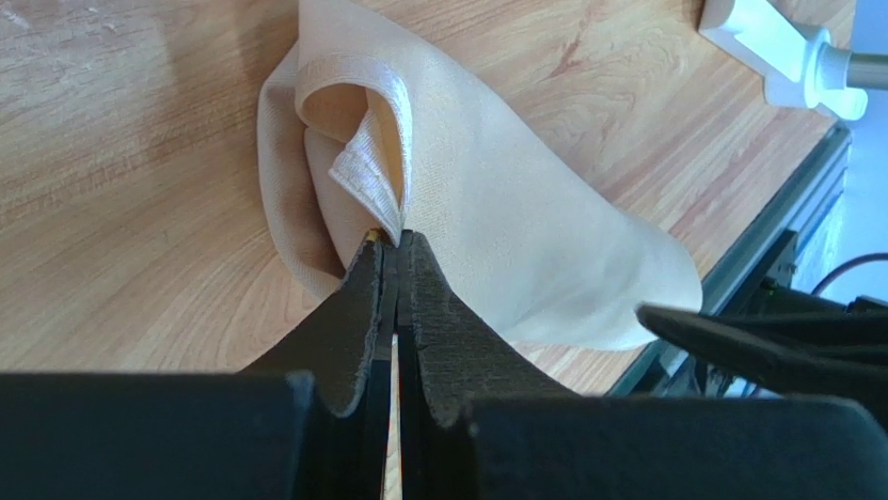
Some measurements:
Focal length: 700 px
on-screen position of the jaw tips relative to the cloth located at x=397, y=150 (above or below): below
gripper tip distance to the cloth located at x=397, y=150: 2 centimeters
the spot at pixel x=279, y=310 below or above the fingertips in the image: below
